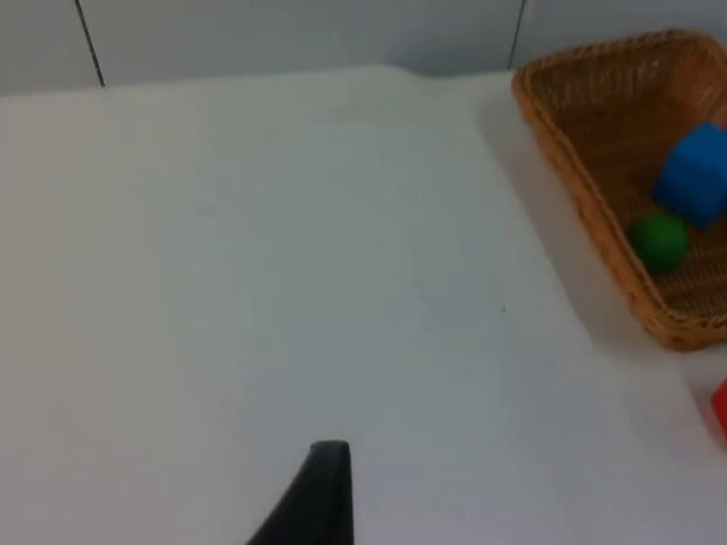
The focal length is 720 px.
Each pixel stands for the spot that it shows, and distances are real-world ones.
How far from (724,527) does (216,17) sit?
563mm

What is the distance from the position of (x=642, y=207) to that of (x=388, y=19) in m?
0.291

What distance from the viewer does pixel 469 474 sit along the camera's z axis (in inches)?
17.93

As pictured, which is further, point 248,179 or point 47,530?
point 248,179

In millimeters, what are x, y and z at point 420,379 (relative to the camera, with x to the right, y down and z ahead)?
(40, 74, 498)

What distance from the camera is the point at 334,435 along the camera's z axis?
18.49 inches

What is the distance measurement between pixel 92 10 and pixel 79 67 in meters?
0.060

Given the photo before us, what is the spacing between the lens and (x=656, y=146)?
2.093ft

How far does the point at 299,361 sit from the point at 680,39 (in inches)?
17.32

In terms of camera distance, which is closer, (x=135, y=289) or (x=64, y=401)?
(x=64, y=401)

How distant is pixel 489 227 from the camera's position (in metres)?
0.590

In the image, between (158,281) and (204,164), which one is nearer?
(158,281)

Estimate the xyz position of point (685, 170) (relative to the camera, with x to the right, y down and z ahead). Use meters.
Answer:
(0.244, -0.077, 0.554)

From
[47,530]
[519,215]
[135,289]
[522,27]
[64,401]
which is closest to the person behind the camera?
[47,530]

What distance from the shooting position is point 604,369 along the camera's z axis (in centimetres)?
50.8

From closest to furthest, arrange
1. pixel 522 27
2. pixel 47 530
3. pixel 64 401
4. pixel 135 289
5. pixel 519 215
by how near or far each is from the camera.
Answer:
pixel 47 530 → pixel 64 401 → pixel 135 289 → pixel 519 215 → pixel 522 27

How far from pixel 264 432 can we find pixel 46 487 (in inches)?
5.26

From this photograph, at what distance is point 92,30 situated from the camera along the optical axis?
2.120ft

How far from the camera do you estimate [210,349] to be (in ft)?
1.668

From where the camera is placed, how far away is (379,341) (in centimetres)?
51.7

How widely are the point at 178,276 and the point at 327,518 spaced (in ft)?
1.562

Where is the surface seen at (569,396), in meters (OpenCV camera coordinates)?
(0.141, 0.085, 0.493)

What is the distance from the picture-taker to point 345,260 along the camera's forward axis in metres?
0.563
